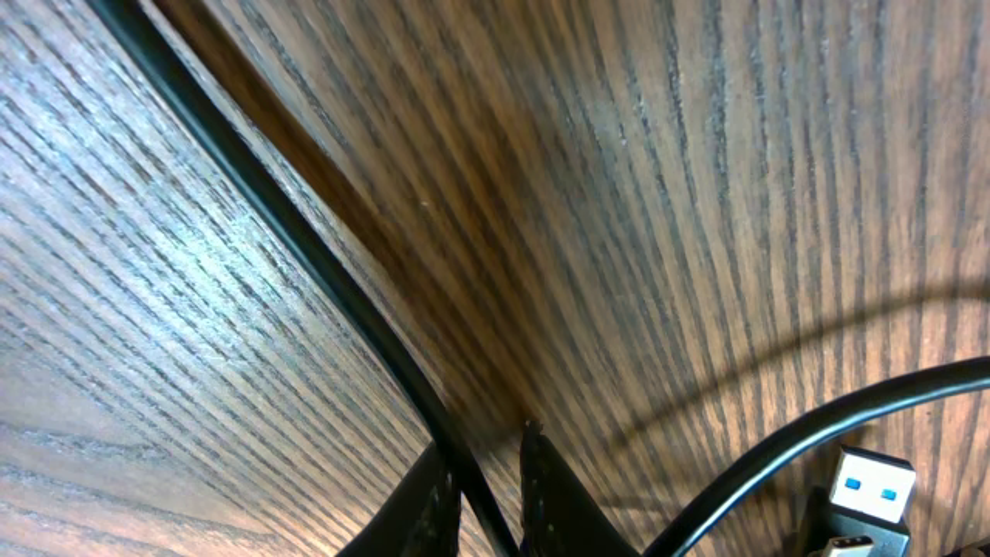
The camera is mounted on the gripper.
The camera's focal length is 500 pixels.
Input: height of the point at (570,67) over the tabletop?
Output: It's 0.0 cm up.
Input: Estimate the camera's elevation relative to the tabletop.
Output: The camera is at 6.5 cm.
